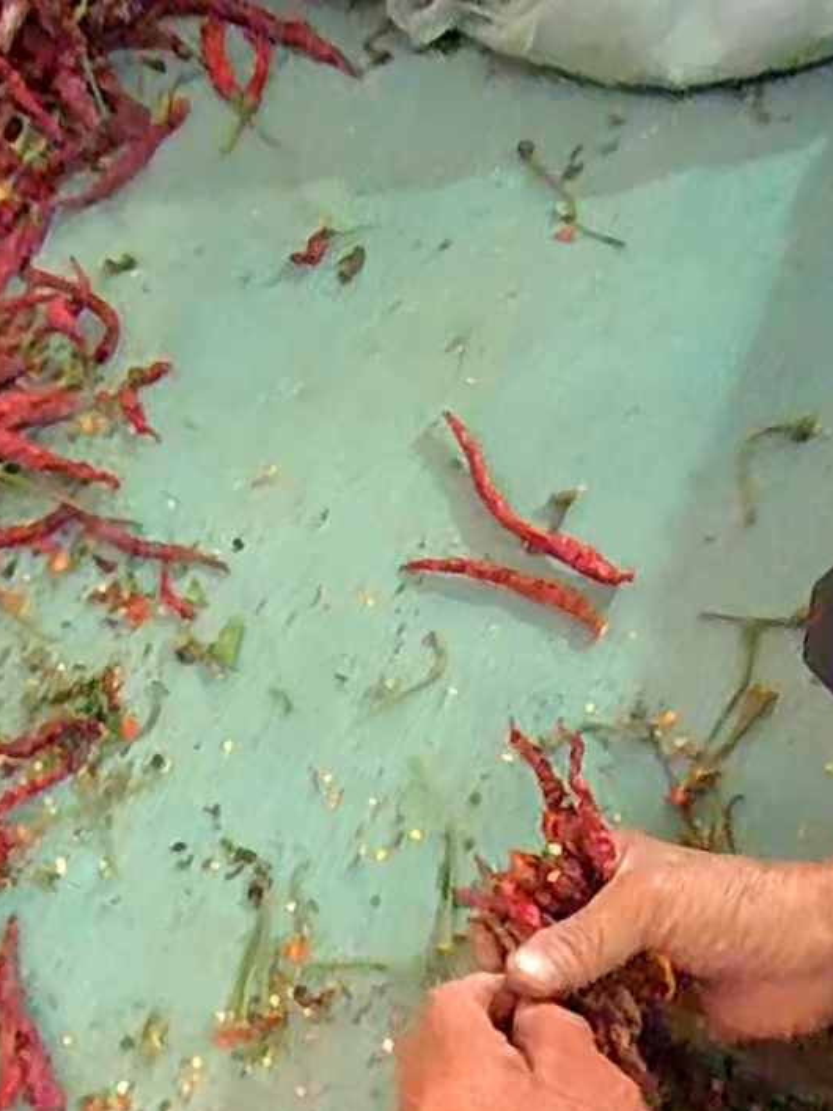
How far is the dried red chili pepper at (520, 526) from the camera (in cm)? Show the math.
Endpoints: (443, 415), (631, 581)
True size ≈ 11.6 cm
Size in pixels = √((631 − 443)² + (581 − 415)²) = 251 px
Focal length ≈ 1030 px
Distance from the camera = focal length × true size ÷ size in pixels = 1030 × 11.6 ÷ 251 = 47.6 cm
